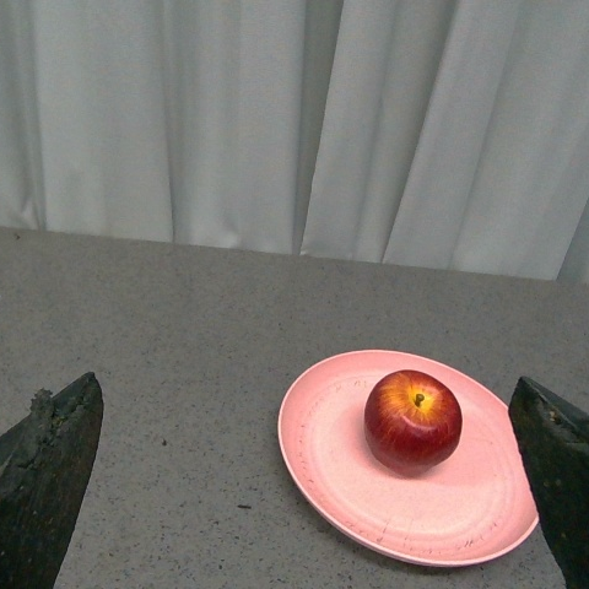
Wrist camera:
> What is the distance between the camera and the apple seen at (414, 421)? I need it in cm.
The apple seen at (414, 421) sits about 38.2 cm away.
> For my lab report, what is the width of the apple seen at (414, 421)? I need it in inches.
3.2 in or so.
